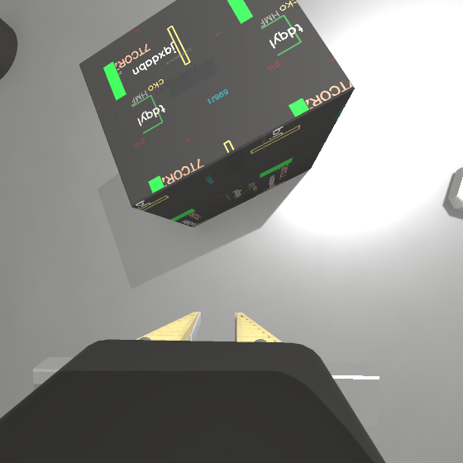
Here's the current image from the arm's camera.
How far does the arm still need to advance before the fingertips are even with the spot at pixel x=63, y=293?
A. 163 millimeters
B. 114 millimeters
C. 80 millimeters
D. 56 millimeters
C
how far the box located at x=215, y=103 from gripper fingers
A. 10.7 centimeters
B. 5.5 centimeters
A
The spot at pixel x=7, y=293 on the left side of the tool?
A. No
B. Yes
B
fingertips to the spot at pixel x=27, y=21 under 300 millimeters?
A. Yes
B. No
B
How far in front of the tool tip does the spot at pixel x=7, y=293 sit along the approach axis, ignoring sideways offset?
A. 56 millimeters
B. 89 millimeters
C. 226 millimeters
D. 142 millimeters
B
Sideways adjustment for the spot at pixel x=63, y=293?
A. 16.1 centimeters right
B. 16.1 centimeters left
B
